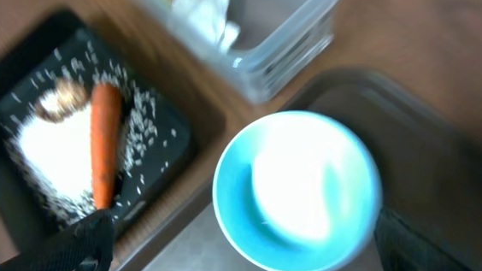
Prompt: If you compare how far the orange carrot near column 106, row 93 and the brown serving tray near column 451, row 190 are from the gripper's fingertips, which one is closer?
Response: the brown serving tray

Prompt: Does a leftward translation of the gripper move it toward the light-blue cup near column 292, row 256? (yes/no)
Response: no

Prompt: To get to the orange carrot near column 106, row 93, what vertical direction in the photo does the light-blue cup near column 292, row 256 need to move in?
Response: up

